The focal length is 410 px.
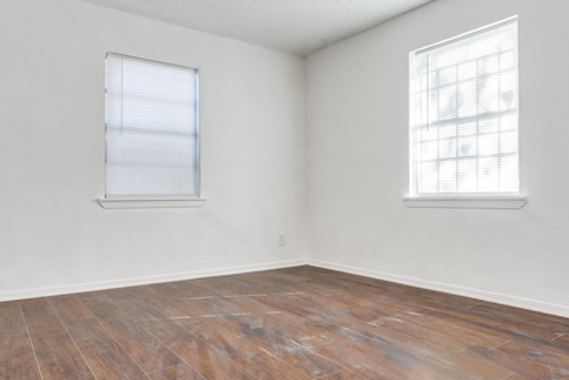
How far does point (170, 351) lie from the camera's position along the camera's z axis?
7.05ft

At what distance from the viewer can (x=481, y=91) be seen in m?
3.41

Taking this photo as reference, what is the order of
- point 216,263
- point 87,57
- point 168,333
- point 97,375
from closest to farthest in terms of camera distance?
1. point 97,375
2. point 168,333
3. point 87,57
4. point 216,263

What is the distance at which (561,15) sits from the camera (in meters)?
2.89

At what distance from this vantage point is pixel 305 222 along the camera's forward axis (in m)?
5.06

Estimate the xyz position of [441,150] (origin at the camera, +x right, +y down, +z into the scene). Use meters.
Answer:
(1.39, -0.35, 3.71)

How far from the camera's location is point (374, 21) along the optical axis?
4102 mm

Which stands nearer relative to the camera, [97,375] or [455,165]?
[97,375]

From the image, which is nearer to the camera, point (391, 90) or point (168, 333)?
point (168, 333)

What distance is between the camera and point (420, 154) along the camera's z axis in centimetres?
388

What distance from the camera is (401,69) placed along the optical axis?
155 inches

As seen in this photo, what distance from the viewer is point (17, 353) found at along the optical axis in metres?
2.10

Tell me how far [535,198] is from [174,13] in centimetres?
341

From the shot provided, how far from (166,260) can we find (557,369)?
124 inches

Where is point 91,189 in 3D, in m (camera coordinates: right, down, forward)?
(-1.71, -0.01, 3.57)

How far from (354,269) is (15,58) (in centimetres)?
368

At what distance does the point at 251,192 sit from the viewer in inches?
182

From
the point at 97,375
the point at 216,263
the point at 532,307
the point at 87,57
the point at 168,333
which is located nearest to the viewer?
the point at 97,375

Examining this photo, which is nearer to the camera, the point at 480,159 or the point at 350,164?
the point at 480,159

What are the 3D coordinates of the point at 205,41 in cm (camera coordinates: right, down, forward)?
(-84, -157, 430)

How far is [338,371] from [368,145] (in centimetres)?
275

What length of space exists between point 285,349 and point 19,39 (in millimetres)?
3192

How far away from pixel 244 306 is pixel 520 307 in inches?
79.2
